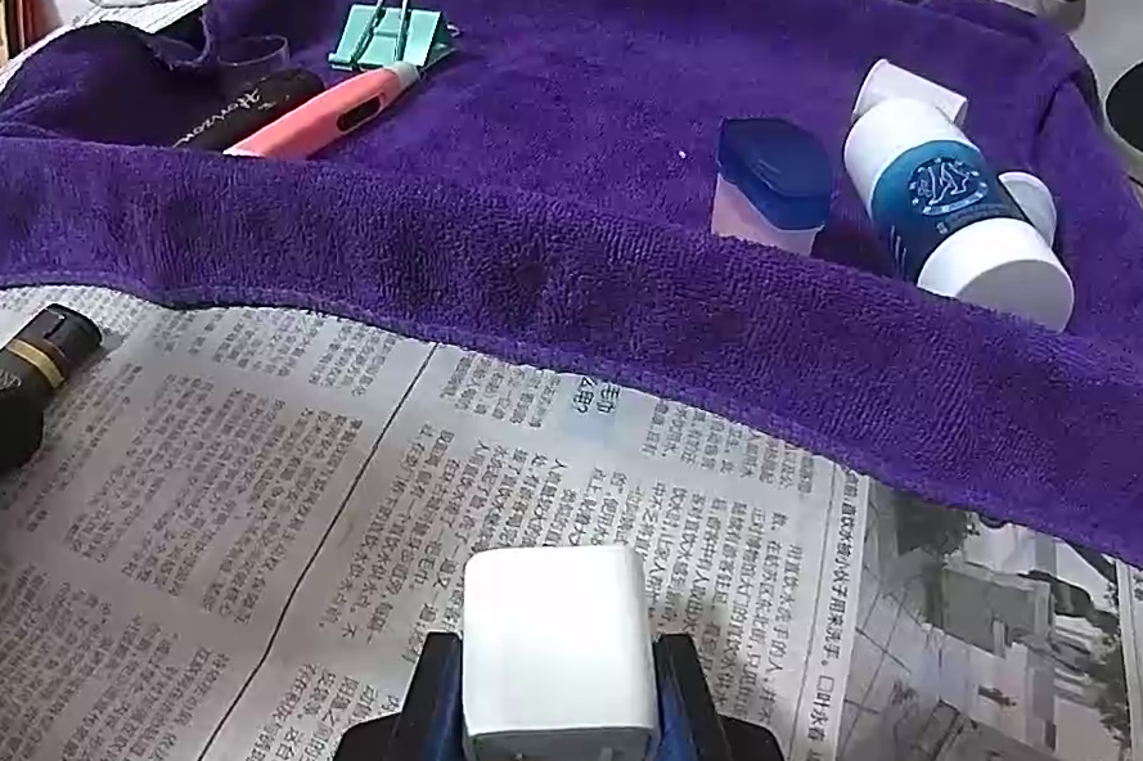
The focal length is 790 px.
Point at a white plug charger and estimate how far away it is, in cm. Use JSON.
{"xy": [559, 662], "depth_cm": 10.4}
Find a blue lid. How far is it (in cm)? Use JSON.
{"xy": [772, 181], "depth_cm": 15.7}
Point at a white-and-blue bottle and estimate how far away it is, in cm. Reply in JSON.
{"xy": [959, 210], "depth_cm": 15.5}
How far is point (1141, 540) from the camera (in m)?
0.133
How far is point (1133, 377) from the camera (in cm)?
12.2
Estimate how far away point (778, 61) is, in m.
0.270
